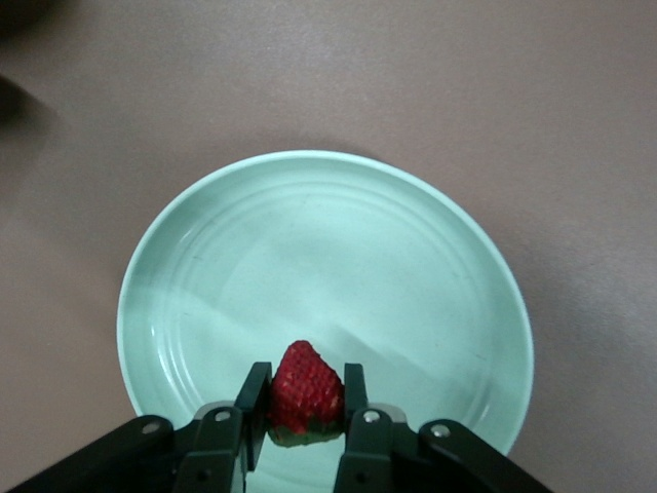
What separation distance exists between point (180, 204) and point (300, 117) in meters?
0.07

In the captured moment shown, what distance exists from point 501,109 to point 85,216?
220 millimetres

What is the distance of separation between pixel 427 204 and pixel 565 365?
0.11m

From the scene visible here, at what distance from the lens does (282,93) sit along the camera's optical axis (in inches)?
7.42

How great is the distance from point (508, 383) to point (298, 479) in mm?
127

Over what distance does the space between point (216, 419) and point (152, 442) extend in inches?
0.71

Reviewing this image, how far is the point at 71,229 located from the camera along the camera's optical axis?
22.1 centimetres

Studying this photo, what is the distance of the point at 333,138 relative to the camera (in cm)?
19.0

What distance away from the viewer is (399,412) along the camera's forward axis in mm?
137

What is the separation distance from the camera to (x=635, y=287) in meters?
0.18

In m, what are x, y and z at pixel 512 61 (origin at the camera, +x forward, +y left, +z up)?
(0.172, -0.079, 0.083)

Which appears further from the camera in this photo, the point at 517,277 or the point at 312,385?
the point at 517,277

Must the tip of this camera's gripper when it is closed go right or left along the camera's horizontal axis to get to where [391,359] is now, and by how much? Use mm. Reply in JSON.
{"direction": "right", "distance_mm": 41}

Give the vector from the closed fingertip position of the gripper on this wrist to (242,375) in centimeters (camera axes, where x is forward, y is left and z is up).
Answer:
(5.5, 3.9, -0.6)

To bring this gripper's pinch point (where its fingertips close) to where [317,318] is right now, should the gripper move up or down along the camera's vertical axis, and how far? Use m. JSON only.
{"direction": "up", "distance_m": 0.027}

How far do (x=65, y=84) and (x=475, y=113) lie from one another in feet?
0.67

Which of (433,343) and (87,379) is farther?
(87,379)

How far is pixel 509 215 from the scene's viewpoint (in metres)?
0.19

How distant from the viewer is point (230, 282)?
0.21 m

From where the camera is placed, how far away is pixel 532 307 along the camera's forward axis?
0.19 metres

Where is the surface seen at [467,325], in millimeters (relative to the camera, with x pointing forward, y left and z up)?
(193, -66, -36)

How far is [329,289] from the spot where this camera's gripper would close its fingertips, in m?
0.06

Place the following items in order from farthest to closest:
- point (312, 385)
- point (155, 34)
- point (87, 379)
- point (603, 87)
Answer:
point (87, 379) → point (155, 34) → point (603, 87) → point (312, 385)

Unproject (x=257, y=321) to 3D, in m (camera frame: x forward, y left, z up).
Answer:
(0.212, 0.040, -0.038)

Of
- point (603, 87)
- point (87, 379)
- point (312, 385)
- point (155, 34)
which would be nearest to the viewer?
point (312, 385)

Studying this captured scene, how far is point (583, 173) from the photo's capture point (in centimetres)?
17.7
